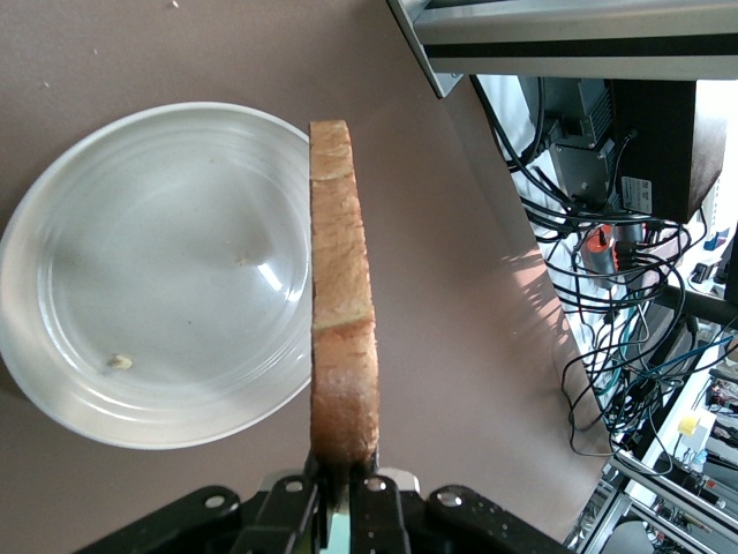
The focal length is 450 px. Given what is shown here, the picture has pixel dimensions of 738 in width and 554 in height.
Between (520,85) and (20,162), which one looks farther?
(520,85)

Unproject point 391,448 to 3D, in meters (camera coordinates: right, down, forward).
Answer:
(0.019, 0.173, 0.464)

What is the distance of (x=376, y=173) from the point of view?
325 mm

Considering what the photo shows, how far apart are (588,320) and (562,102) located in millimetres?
410

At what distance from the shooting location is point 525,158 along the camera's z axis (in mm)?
418

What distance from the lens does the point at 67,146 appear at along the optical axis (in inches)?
8.02

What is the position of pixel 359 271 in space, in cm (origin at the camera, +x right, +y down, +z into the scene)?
(-0.4, -0.3, 14.0)

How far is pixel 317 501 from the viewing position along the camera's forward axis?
118 millimetres

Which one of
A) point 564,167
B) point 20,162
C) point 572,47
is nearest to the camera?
point 20,162

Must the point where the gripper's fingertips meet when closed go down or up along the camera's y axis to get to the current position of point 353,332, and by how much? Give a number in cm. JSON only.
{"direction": "up", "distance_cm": 4.8}

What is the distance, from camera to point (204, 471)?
31.7cm

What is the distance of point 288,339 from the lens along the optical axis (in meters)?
0.311

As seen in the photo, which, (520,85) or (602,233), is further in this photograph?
(602,233)

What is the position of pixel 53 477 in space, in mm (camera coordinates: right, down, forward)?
(-180, 110, 250)

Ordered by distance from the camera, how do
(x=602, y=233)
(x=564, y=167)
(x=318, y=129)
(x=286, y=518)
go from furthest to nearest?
1. (x=602, y=233)
2. (x=564, y=167)
3. (x=318, y=129)
4. (x=286, y=518)

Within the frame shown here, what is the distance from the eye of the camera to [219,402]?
11.32 inches

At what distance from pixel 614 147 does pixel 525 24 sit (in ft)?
0.844

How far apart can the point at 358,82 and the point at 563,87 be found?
0.656 ft

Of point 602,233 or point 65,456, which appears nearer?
point 65,456

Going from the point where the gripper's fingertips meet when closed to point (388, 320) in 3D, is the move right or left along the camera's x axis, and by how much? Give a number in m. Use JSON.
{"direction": "right", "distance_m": 0.023}

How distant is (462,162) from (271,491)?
327 millimetres

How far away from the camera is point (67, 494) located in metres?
0.258

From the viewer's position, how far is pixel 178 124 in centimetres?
21.5

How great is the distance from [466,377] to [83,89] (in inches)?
17.39

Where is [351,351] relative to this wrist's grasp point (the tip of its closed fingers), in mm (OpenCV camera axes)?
(4, -43, -39)

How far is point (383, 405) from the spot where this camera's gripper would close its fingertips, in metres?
0.271

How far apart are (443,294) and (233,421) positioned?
8.82 inches
